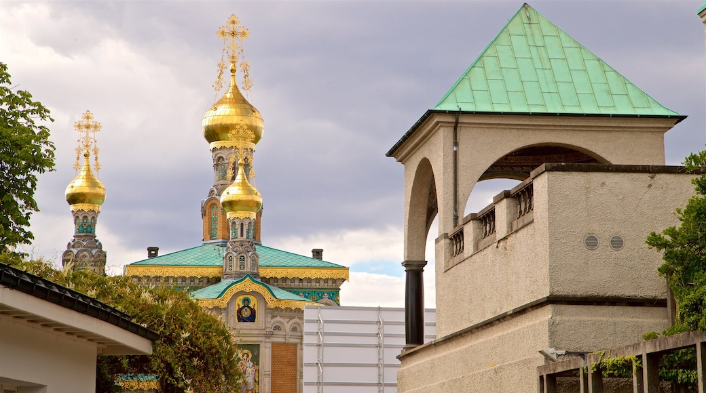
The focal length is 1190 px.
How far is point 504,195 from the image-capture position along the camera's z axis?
546 inches

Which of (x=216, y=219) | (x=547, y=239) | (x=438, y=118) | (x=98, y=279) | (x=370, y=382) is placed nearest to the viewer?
(x=547, y=239)

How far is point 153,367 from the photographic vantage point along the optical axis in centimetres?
1720

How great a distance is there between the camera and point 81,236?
69.8m

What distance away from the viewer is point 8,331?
9820 mm

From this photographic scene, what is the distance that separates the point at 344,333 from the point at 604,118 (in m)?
18.0

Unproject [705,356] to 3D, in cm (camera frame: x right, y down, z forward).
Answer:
(278, 126, 937)

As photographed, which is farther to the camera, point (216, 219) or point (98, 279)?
point (216, 219)

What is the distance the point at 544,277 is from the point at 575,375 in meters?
1.20

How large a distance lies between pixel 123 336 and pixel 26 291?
292 centimetres

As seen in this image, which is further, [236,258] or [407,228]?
[236,258]

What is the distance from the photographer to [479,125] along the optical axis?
1631 cm

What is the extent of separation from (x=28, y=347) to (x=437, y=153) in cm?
773

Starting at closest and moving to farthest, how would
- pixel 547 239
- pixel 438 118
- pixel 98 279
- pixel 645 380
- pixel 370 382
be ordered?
pixel 645 380, pixel 547 239, pixel 438 118, pixel 98 279, pixel 370 382

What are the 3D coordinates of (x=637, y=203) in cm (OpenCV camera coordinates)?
(303, 8, 1262)

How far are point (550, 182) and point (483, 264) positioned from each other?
2550mm

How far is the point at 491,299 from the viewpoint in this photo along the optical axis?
14.3 metres

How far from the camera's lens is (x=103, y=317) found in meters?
11.3

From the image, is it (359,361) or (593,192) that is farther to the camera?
(359,361)

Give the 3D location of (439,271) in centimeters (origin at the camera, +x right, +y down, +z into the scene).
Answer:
(123, 107, 1689)

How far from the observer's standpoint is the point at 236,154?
71.2 meters

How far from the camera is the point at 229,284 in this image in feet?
195

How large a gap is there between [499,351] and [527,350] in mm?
1032
